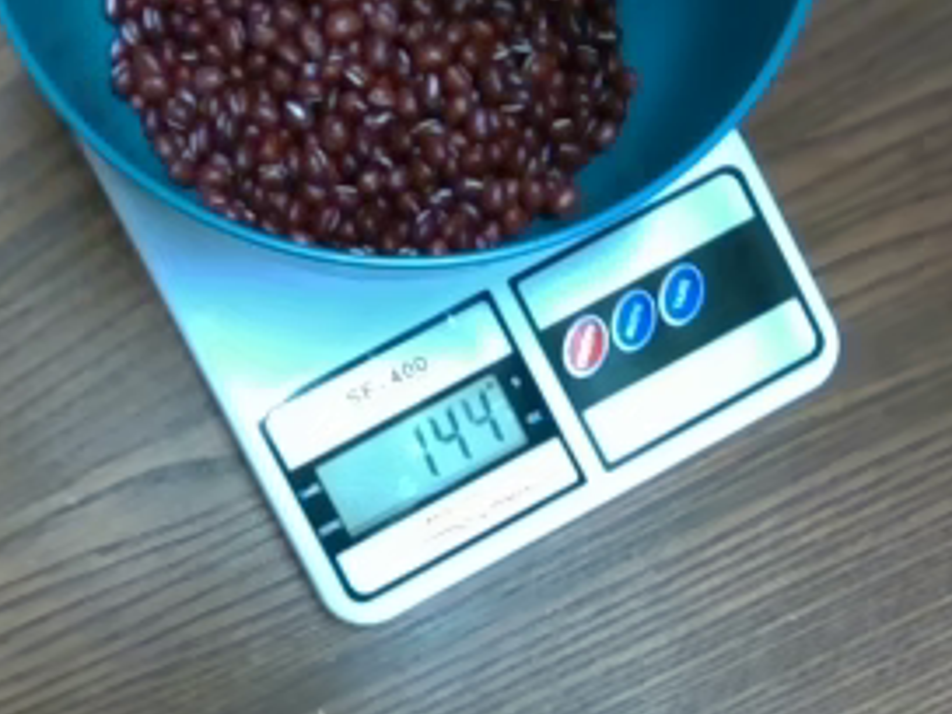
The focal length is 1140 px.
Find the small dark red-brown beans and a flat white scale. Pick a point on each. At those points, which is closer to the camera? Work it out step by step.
Small dark red-brown beans: at (372, 40), depth ≈ 25.5 cm
Flat white scale: at (729, 330), depth ≈ 29.5 cm
Comparison: 25.5 < 29.5
Closer to the camera: small dark red-brown beans
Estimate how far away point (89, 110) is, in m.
0.24
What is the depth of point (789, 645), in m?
0.30
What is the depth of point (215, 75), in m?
0.26
